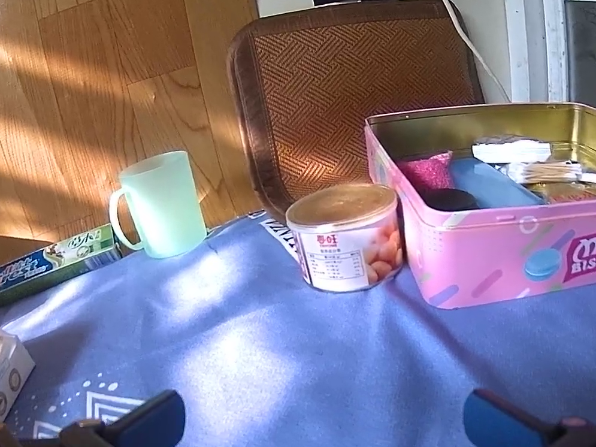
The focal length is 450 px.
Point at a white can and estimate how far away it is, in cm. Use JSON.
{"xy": [348, 244], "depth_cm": 31.1}
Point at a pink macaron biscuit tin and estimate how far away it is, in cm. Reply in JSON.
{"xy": [577, 252], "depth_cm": 27.2}
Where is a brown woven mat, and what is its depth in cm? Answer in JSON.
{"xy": [350, 94], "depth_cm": 53.7}
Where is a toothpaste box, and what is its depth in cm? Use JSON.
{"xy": [47, 268], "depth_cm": 44.1}
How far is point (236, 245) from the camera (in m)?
0.439
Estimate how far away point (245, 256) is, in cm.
41.2
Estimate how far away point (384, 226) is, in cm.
31.5
